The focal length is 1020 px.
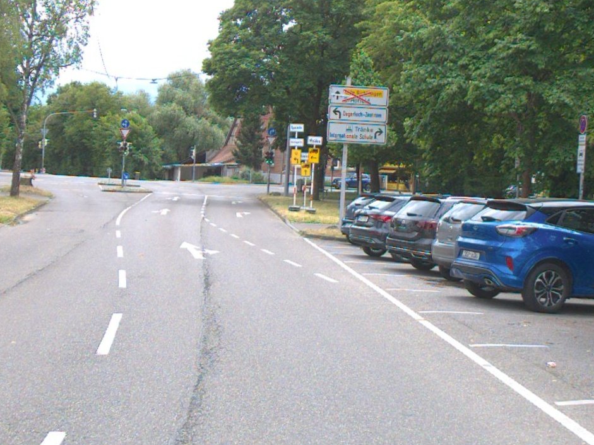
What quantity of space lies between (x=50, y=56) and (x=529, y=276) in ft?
109

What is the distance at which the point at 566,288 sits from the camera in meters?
14.1

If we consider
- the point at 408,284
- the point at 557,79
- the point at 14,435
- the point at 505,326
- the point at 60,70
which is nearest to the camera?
the point at 14,435

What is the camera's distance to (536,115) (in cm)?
2708

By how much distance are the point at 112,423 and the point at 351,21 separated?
55.7 meters

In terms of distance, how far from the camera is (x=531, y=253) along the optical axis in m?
13.9

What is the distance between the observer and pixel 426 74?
90.1 ft

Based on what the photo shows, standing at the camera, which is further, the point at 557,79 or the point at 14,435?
the point at 557,79

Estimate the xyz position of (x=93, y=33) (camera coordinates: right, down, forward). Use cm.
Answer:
(-896, -795, 4436)

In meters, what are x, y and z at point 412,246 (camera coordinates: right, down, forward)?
(2.13, 0.41, 18.98)

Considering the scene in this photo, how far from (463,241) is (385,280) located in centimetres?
210

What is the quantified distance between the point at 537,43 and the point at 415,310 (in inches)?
588

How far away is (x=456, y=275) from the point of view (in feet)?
49.4

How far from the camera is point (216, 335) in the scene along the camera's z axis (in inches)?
415

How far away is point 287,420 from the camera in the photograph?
6.99 m

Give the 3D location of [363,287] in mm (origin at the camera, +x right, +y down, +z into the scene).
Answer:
(1008, 932, 15465)

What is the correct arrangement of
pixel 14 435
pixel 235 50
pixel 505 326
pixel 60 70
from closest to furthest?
pixel 14 435, pixel 505 326, pixel 60 70, pixel 235 50

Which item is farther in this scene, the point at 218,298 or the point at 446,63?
the point at 446,63

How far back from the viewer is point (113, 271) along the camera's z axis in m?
18.1

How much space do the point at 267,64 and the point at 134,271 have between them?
37.3 m

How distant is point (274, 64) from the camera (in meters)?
54.3

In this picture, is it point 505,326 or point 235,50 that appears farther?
point 235,50

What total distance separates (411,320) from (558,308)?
10.3ft
